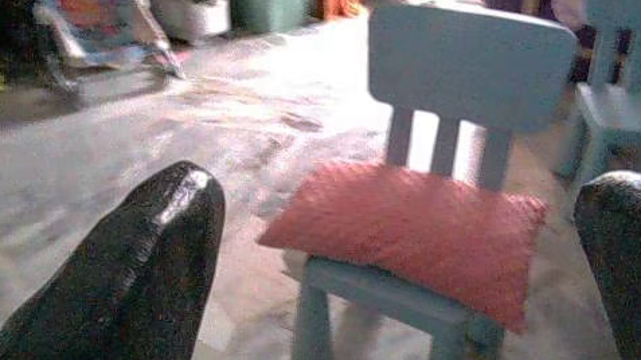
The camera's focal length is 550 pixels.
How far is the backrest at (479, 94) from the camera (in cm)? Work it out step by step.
Actual size: about 34.2 cm
Opposite edges: (370, 66), (551, 113)
Size in pixels = sqrt((551 - 370)^2 + (113 - 66)^2) = 187 px
Depth = focal length * actual size / size in pixels = 550 * 34.2 / 187 = 100.6 cm
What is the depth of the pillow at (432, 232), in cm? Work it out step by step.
Actual size: about 40.7 cm
Opposite edges: (300, 187), (528, 265)
Size in pixels = sqrt((528 - 300)^2 + (265 - 187)^2) = 241 px
Depth = focal length * actual size / size in pixels = 550 * 40.7 / 241 = 92.9 cm
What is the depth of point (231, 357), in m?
1.13
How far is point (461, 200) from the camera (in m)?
0.94
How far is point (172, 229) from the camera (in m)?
0.08
